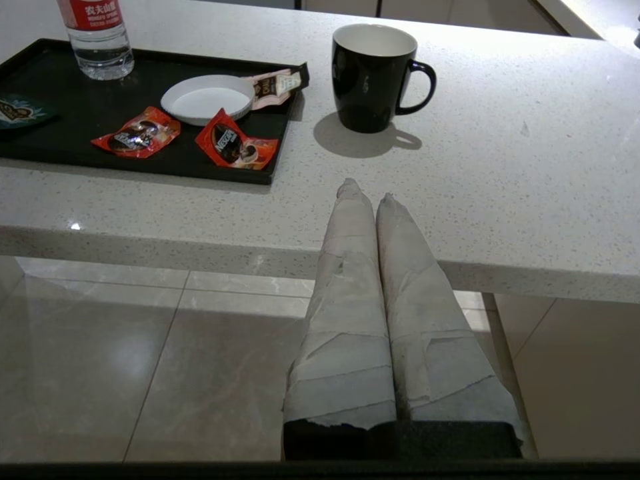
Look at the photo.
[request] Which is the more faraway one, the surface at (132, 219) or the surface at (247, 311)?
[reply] The surface at (247, 311)
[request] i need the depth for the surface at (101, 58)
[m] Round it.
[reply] About 0.48 meters
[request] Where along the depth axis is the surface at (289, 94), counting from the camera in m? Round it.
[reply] About 0.48 meters
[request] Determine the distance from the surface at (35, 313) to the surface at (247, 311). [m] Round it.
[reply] About 0.59 meters
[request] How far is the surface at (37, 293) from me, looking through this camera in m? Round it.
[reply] About 1.28 meters
